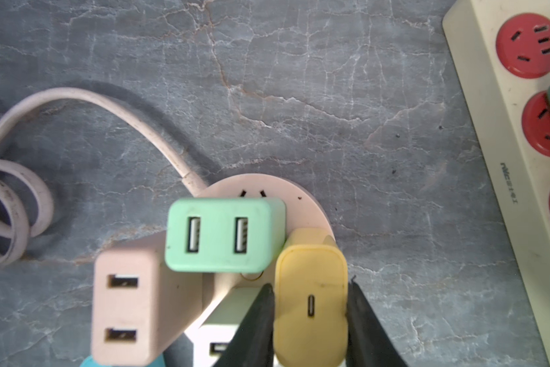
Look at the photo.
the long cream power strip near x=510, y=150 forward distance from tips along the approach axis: 66 mm.
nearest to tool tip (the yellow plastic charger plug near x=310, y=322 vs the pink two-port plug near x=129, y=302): The yellow plastic charger plug.
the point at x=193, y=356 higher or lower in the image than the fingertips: Lower.
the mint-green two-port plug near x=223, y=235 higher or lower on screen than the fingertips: Higher.
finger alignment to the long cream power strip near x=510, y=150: Right: 124 mm and up: 38 mm.
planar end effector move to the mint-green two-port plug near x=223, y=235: Left: 33 mm and up: 29 mm.
